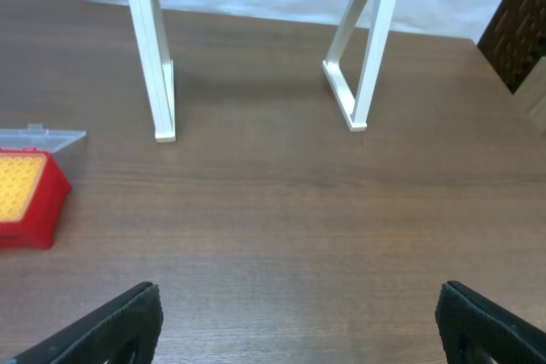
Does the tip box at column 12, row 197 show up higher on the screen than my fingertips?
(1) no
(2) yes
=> (2)
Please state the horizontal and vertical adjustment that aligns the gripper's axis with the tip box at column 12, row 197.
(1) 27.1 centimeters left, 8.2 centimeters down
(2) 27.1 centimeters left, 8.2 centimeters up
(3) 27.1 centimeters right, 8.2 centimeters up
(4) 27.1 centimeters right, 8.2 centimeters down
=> (1)
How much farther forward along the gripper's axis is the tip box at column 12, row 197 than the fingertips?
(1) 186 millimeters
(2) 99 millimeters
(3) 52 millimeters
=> (1)
